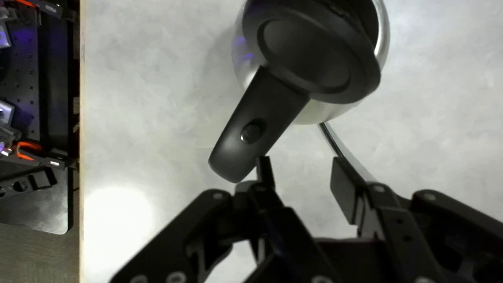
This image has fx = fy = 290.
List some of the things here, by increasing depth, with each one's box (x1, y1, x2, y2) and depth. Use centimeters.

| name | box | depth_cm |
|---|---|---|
| silver electric kettle | [209, 0, 390, 182] | 16.5 |
| black metal plate | [0, 6, 73, 234] | 47.1 |
| black orange clamp | [15, 142, 74, 169] | 48.2 |

